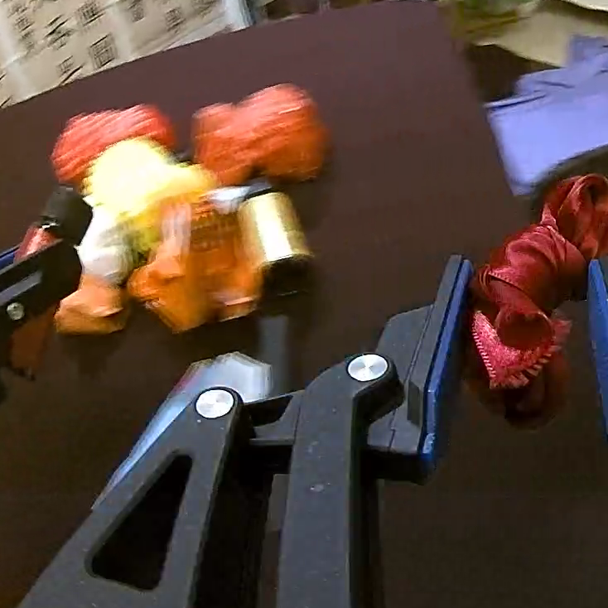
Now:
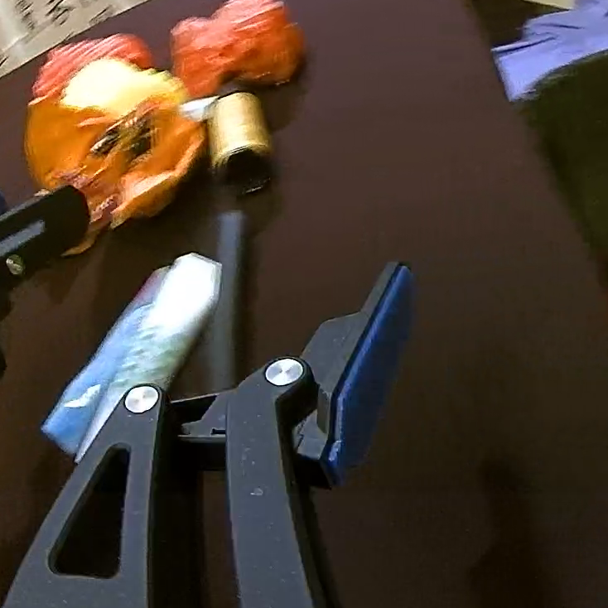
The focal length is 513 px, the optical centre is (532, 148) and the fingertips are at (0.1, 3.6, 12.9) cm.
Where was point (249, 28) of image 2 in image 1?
[278, 127]
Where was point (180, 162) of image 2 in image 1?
[218, 261]
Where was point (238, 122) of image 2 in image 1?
[277, 227]
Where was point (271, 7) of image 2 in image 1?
[299, 106]
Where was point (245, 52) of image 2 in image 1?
[274, 149]
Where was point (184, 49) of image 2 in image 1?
[208, 134]
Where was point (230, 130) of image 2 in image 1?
[269, 234]
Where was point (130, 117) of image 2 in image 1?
[164, 210]
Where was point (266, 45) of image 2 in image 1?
[294, 143]
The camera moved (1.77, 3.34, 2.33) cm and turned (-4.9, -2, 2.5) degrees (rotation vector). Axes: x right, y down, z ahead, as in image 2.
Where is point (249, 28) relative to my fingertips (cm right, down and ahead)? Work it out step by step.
In image 1: (278, 127)
Lens distortion: too large to triangulate
Estimated depth: about 22.4 cm
Right of the camera: about -14.2 cm
Down from the camera: about -6.0 cm
Offset = (right, down, depth) - fingertips = (-14.2, -6.0, 22.4) - (0.1, 3.6, 12.9) = (-14.3, -9.6, 9.5) cm
Would the fingertips close on that exact spot? no
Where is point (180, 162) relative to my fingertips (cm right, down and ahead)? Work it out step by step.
In image 1: (218, 261)
Lens distortion: too large to triangulate
Estimated depth: about 17.8 cm
Right of the camera: about -14.8 cm
Down from the camera: about 0.6 cm
Offset = (right, down, depth) - fingertips = (-14.8, 0.6, 17.8) - (0.1, 3.6, 12.9) = (-14.9, -3.0, 4.9) cm
Would the fingertips close on that exact spot? no
